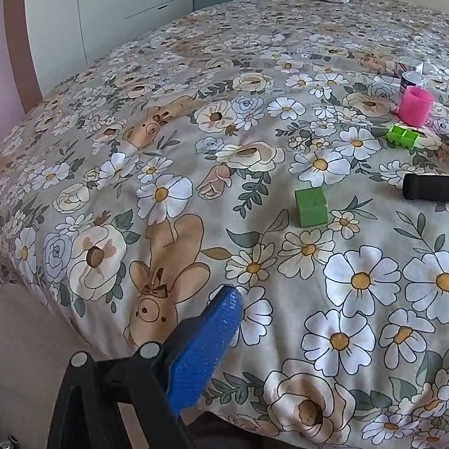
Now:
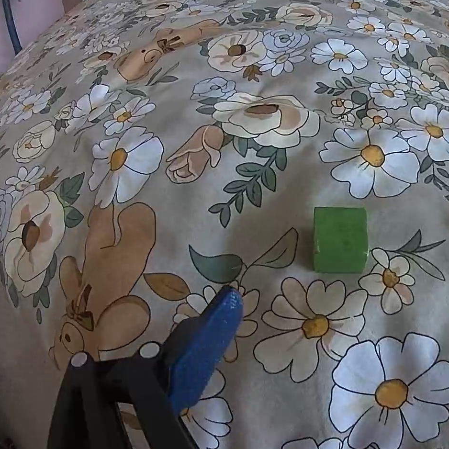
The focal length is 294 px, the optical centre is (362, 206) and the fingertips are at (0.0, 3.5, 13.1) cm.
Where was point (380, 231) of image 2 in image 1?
[332, 200]
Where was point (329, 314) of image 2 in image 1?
[314, 242]
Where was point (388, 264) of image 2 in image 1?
[341, 216]
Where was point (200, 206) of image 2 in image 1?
[227, 208]
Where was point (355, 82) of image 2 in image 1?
[300, 124]
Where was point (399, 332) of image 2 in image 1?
[355, 247]
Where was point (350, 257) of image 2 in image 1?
[319, 213]
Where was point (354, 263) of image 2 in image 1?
[322, 216]
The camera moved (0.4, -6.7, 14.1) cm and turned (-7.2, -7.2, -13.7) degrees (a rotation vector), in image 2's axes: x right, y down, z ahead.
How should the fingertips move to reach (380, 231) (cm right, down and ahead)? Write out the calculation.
In image 1: (332, 200)
Lens distortion: small
Corrected for the turn = (332, 200) rotated by (7.2, 7.2, 13.7) degrees = (375, 161)
Parallax in y = 161 - 231 = -70 px
Pixels from centre = 161 - 206 = -45 px
Depth = (focal length * move down - pixels from centre * move ahead) / parallax = (294 * (-6.7) - (-45) * 14.1) / (-70) = (-1969.8 - (-634.5)) / (-70) = -1335.3 / (-70) = 19.1 cm
Right of the camera = (x - centre x) * depth / focal length = (380 - 362) * 19.1 / 294 = 1.2 cm
Down from the camera = (y - centre y) * depth / focal length = (231 - 206) * 19.1 / 294 = 1.6 cm
From the fingertips = (right, down, depth) - fingertips = (1.2, 1.6, 19.1) - (0.0, 3.5, 13.1) = (1.2, -1.9, 6.0) cm
Is that point where the fingertips would close? no
